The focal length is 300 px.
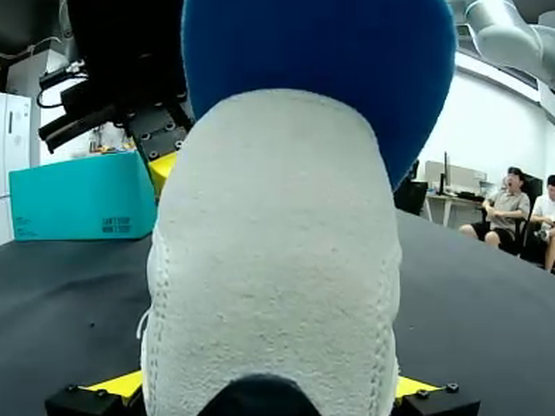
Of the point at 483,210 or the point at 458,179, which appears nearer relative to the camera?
the point at 483,210

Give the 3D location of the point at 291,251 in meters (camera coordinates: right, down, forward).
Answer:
(0.003, 0.008, 0.055)

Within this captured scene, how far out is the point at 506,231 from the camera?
2.120 metres

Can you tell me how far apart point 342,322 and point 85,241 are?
0.487 meters

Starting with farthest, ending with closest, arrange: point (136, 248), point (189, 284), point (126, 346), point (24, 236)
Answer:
point (24, 236), point (136, 248), point (126, 346), point (189, 284)

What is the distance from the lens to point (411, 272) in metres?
0.317

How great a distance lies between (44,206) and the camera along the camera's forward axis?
412 millimetres

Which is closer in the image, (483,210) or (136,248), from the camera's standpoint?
(136,248)

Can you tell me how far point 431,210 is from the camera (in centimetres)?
295.9

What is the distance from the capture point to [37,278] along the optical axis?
250 millimetres

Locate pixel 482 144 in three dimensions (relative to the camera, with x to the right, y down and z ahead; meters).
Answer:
(2.718, -0.974, 3.263)

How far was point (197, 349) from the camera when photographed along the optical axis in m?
0.049

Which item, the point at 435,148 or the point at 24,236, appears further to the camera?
the point at 435,148

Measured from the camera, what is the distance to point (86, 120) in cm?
13.0

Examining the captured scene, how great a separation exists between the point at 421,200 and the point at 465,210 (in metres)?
1.529

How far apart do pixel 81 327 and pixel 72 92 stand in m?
0.161

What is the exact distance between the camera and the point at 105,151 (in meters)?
3.111

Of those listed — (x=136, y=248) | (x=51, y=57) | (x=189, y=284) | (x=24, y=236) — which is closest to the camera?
(x=189, y=284)

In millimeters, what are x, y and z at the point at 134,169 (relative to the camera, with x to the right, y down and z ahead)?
(-215, -65, 418)

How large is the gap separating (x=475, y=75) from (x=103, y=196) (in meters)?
4.515

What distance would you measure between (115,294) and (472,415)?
270mm

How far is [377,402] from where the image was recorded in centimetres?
4.9

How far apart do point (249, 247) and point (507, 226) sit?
304.6 centimetres
